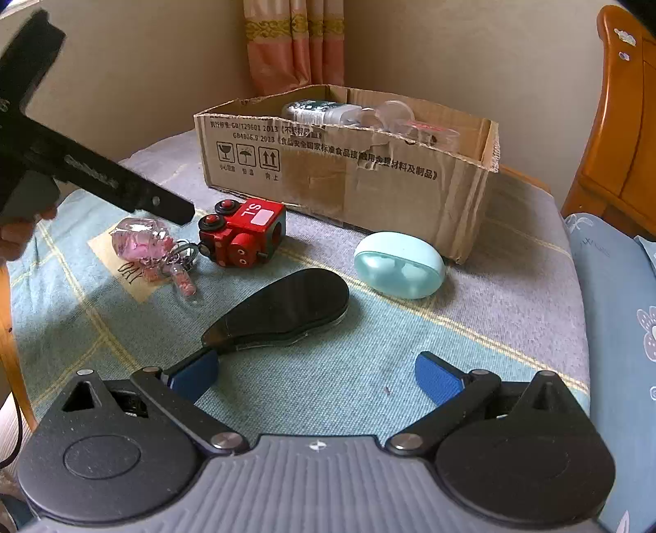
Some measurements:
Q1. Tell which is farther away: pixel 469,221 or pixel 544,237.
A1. Pixel 544,237 is more distant.

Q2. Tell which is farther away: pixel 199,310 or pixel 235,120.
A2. Pixel 235,120 is more distant.

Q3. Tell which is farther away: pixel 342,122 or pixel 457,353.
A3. Pixel 342,122 is more distant.

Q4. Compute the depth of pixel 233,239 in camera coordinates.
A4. Roughly 7.4in.

